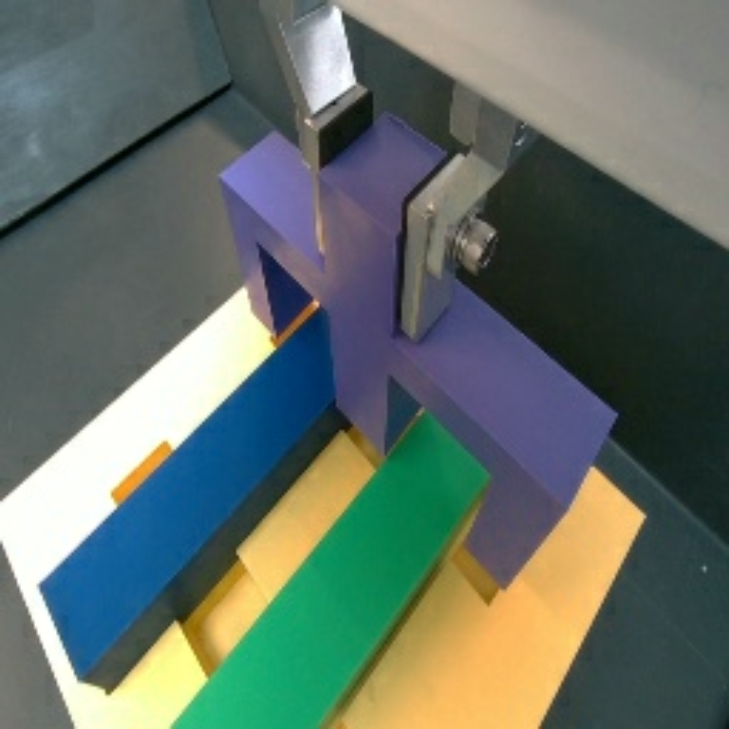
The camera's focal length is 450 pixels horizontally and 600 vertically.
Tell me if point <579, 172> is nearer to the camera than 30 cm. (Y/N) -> Y
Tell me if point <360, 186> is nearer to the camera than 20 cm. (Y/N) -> Y
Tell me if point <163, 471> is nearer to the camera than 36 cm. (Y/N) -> Y
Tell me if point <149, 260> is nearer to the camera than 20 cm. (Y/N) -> N
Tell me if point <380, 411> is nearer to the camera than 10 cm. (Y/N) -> N
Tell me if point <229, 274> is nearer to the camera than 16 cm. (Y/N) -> N
